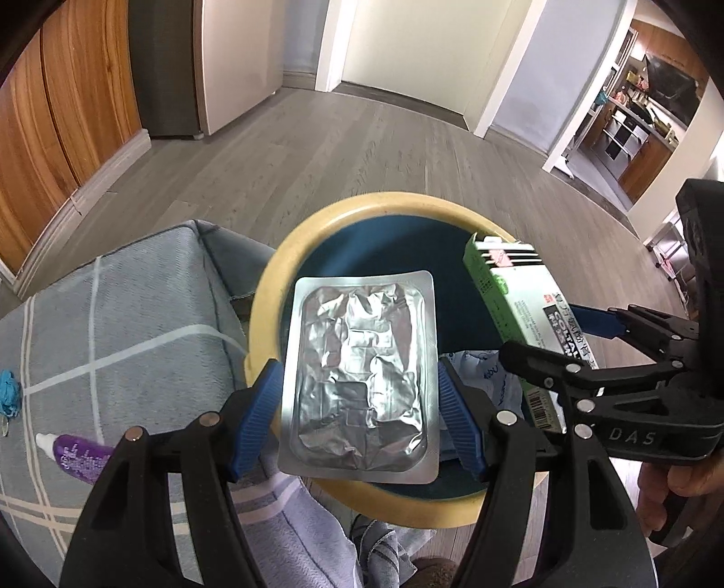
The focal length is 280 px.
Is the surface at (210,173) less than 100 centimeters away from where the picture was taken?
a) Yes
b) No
a) Yes
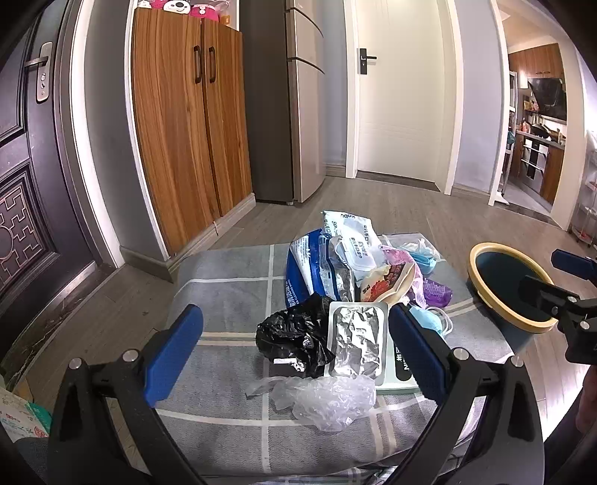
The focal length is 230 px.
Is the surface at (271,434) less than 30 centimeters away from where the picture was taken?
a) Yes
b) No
a) Yes
